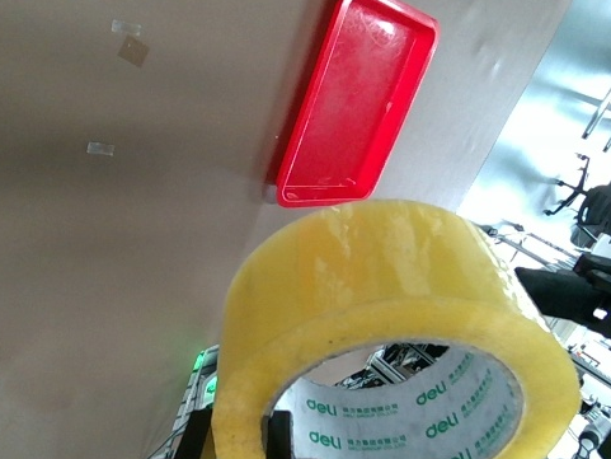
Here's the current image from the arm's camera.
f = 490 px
farther object (pixel 80,0 | pixel 499,363)	Pixel 80,0
pixel 255,357 camera depth	5.0 inches
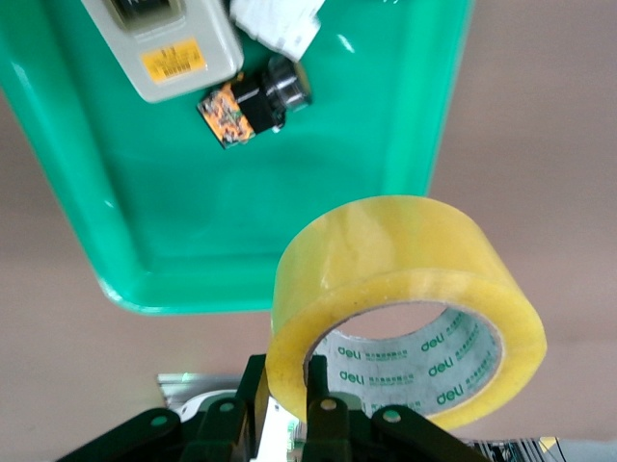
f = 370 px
farther object (pixel 427,352 | pixel 290,221)	Pixel 290,221
pixel 62,326 camera depth	15.6 inches
